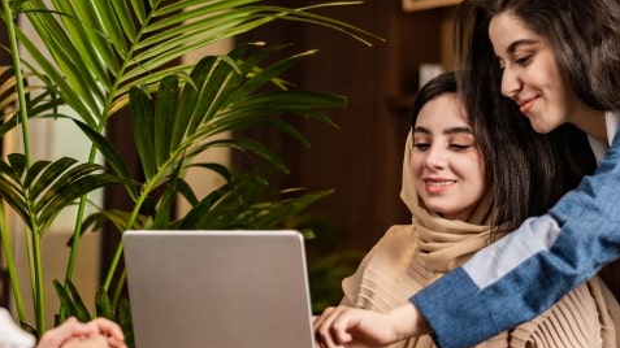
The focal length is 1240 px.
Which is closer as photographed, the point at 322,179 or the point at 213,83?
the point at 213,83

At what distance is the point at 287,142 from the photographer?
479cm

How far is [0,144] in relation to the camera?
3941 millimetres

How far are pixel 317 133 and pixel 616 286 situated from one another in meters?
1.25

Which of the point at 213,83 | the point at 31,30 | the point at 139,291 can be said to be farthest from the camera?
the point at 31,30

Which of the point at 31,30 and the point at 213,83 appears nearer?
the point at 213,83

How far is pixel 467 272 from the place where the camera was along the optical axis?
1.71 m

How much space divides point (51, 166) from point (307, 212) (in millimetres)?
2620

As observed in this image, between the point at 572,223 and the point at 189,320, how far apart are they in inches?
21.9

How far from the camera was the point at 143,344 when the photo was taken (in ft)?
6.14

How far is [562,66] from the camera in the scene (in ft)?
6.54

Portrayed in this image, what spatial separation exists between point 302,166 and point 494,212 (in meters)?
2.38

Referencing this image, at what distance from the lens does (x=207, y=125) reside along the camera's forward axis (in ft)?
7.57

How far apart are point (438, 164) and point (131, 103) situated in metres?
0.59

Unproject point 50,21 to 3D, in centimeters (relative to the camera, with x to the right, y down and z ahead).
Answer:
(-46, -27, 220)

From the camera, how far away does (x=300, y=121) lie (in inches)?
186

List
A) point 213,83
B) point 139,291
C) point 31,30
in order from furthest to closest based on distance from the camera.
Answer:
point 31,30 → point 213,83 → point 139,291

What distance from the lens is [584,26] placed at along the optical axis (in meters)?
2.00

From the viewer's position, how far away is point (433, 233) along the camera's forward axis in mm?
2328

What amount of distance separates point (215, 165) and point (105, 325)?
86 cm

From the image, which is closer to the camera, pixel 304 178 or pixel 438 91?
pixel 438 91

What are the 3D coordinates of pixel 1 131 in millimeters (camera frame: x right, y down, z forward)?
(-567, -78, 2307)

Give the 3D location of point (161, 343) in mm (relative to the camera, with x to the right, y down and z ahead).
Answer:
(-217, 249, 1838)
